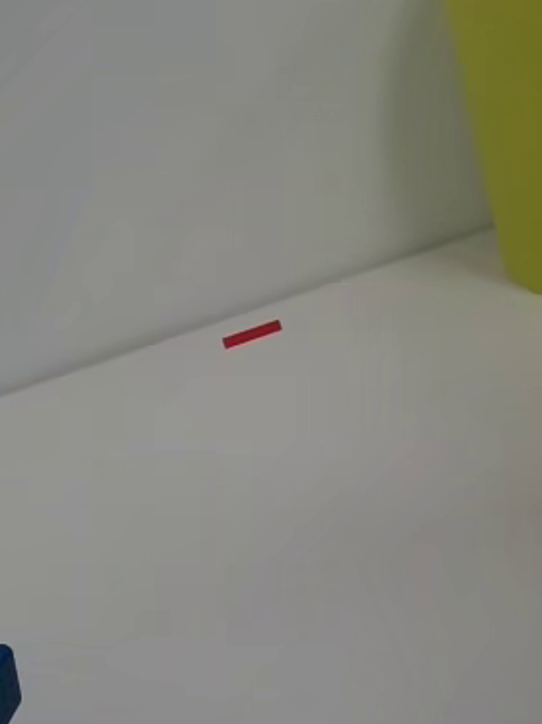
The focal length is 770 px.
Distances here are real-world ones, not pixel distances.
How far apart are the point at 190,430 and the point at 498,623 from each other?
0.855 feet

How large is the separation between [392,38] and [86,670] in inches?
17.73

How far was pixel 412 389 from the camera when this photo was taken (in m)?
0.475

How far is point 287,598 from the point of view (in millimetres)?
356

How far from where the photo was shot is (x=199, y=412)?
527 mm

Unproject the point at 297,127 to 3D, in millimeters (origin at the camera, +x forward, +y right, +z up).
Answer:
(568, 20, 166)

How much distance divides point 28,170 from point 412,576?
1.291 ft

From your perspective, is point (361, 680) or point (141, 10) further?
point (141, 10)

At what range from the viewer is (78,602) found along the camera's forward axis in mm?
399

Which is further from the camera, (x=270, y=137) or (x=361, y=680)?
(x=270, y=137)

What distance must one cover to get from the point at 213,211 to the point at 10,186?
5.65 inches

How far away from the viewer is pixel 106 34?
0.524 meters

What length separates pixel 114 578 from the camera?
40.7cm

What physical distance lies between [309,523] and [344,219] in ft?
0.945

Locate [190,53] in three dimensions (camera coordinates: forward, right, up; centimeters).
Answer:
(53.6, -5.3, 20.4)

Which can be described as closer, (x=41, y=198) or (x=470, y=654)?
(x=470, y=654)

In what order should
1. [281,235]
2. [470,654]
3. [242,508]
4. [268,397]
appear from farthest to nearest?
[281,235] > [268,397] > [242,508] > [470,654]

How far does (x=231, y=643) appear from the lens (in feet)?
1.121

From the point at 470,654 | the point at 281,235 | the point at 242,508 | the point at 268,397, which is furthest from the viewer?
the point at 281,235

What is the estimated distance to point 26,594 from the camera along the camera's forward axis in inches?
16.45

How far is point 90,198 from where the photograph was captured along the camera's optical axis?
0.573 m

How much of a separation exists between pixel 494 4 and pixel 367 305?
0.223 m

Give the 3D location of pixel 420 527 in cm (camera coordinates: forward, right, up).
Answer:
(37.0, 7.4, -8.2)
